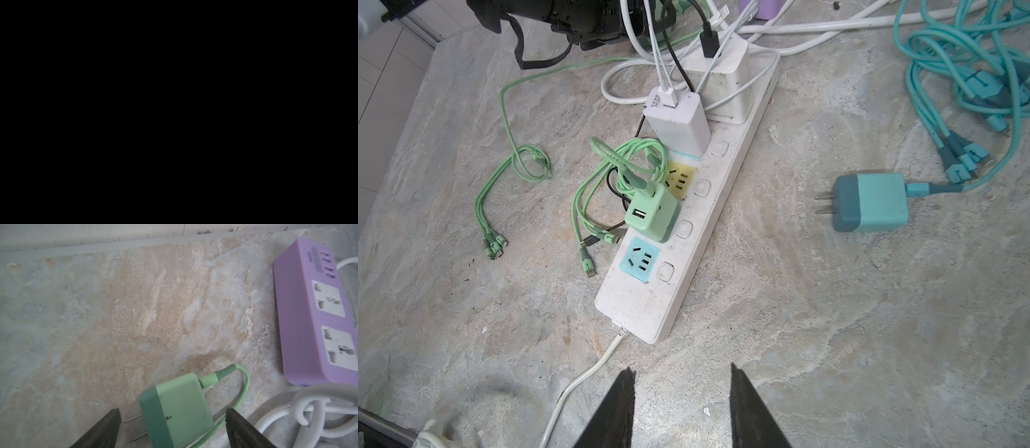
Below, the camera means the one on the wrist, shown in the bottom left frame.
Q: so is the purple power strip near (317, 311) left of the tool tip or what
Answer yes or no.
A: no
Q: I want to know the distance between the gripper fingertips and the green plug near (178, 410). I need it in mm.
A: Estimated at 12 millimeters.
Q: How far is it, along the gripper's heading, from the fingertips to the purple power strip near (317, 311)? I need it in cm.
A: I'd say 6.1 centimeters.
